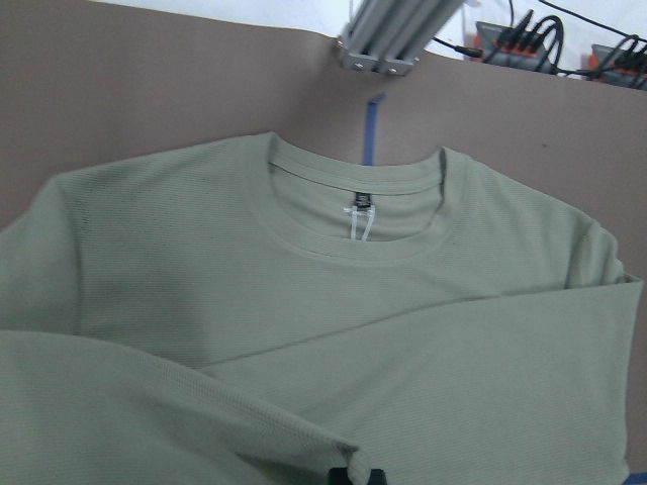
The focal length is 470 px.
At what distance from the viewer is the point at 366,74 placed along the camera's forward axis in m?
0.434

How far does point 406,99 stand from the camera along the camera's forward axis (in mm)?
441

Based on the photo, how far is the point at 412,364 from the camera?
402mm

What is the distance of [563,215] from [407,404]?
24.3 centimetres

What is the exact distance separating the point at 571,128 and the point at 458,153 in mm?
142

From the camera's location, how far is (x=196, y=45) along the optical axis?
0.401 meters

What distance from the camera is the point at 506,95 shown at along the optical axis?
0.470 metres

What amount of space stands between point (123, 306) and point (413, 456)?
0.262 metres

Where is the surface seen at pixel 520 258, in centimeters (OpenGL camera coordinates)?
(18.6, -1.2, -44.6)

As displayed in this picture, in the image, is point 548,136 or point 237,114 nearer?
point 237,114

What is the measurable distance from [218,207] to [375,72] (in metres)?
0.193

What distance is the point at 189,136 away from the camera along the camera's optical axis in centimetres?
38.8

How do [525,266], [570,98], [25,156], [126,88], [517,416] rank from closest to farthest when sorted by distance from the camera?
[25,156], [126,88], [517,416], [525,266], [570,98]

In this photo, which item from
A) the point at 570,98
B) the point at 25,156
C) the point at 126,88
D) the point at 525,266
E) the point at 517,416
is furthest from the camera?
the point at 570,98

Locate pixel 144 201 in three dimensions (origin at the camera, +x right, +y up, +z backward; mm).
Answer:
(-141, 34, -369)

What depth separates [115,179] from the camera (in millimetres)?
366

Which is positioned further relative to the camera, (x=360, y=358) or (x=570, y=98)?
(x=570, y=98)

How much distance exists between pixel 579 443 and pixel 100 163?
1.565 feet

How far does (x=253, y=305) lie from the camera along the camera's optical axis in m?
0.378

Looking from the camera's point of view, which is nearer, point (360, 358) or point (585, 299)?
point (360, 358)

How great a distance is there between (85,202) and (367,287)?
23.4 centimetres

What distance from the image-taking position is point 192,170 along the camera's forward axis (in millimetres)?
382

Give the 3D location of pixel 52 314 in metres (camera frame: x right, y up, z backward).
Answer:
(-0.198, -0.051, -0.341)
